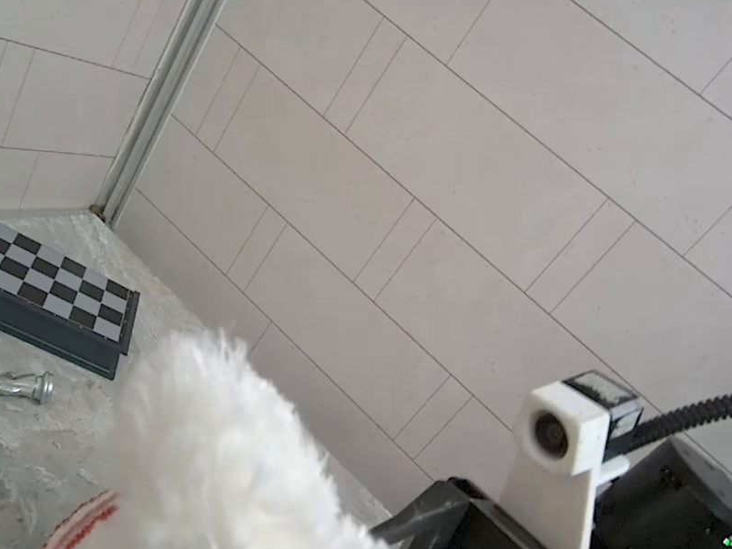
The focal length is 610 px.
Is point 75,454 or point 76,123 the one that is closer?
point 75,454

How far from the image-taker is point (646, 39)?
72.5 cm

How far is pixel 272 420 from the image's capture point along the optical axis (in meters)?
0.085

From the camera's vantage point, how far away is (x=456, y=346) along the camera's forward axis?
0.812 m

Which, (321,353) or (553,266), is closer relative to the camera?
(553,266)

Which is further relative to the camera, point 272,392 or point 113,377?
point 113,377

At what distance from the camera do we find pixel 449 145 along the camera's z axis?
0.791 metres

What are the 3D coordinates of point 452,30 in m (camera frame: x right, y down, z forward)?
(0.092, -0.262, 0.779)

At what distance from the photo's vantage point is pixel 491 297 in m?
0.794

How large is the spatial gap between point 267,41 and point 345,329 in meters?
0.378

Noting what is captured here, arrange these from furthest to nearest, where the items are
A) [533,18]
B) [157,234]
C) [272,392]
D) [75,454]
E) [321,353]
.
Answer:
[157,234], [321,353], [533,18], [75,454], [272,392]

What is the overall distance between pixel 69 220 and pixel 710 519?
0.791m

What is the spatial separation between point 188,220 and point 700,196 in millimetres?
652

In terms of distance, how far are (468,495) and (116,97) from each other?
731 mm

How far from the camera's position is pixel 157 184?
922 millimetres

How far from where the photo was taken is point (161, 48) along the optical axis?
0.854 meters

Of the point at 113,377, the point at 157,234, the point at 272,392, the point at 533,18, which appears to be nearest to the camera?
the point at 272,392

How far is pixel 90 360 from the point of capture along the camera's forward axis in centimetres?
61.8

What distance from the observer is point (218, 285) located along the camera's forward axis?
906 millimetres

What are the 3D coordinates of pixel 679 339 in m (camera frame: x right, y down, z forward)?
(0.344, 0.074, 0.739)

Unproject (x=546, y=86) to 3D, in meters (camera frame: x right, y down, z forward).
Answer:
(0.195, -0.192, 0.755)

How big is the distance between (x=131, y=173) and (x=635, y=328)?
0.717 metres

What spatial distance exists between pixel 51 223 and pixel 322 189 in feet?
1.208
